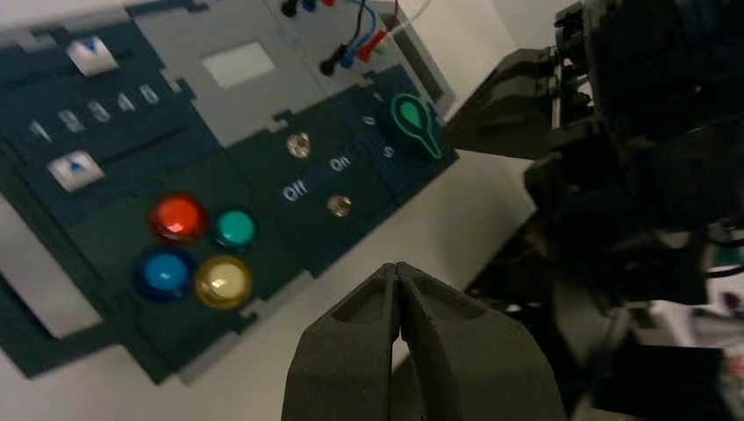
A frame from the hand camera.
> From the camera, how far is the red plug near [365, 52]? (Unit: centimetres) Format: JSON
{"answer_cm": 33.9}
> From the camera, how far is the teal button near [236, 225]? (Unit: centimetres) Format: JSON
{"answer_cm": 24.1}
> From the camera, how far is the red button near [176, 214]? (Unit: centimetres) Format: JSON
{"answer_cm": 22.4}
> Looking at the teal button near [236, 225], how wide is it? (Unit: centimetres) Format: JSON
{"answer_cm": 2.2}
